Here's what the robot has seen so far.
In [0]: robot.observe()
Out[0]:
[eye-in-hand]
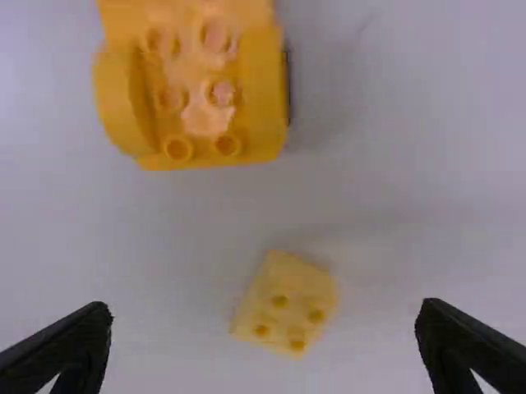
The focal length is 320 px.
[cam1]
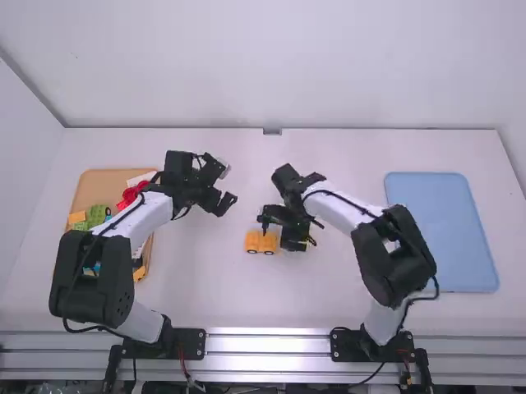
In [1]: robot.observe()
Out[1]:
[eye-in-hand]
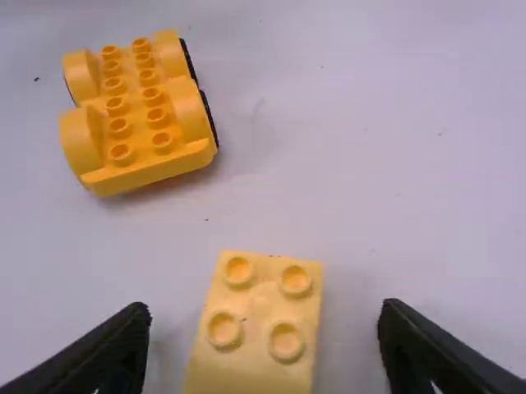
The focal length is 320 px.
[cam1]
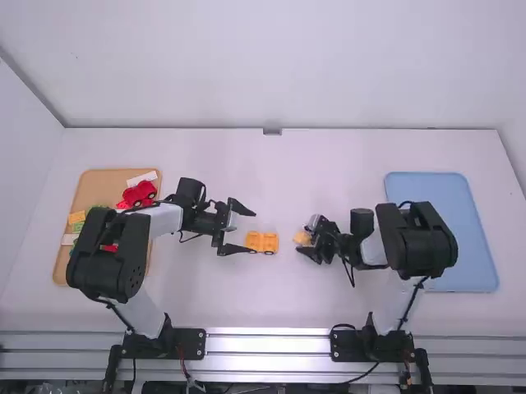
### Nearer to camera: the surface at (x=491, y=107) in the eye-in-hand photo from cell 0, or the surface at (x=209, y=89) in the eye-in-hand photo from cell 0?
Closer: the surface at (x=209, y=89) in the eye-in-hand photo from cell 0

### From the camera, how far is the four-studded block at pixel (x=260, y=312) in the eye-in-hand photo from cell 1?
Somewhere near 84 millimetres.

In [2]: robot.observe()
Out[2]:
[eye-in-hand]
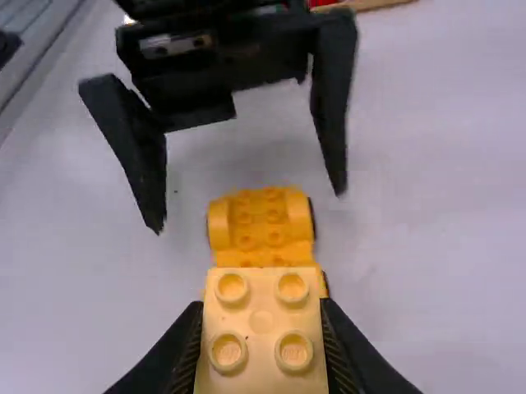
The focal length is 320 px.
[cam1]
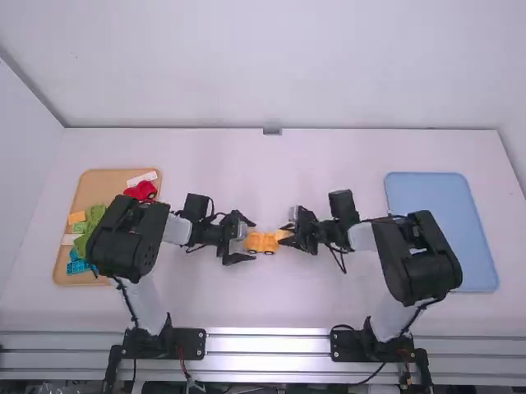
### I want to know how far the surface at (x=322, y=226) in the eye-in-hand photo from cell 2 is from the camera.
It's about 200 millimetres away.

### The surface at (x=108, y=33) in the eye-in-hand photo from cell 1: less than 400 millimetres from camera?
yes

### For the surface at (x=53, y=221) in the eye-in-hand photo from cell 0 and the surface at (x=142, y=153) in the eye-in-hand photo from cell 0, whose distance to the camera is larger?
That's the surface at (x=53, y=221) in the eye-in-hand photo from cell 0.

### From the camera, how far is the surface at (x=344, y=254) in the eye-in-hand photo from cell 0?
About 141 millimetres.

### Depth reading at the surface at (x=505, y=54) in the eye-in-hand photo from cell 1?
Roughly 184 millimetres.

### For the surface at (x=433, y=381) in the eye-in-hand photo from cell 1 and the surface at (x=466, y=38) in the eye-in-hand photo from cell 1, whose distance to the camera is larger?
Looks like the surface at (x=466, y=38) in the eye-in-hand photo from cell 1.

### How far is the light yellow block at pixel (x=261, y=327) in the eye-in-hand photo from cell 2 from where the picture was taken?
84 millimetres.

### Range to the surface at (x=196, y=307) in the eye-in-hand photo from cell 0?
About 155 millimetres.

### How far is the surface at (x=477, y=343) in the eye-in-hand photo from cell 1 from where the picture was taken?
Its depth is about 98 millimetres.

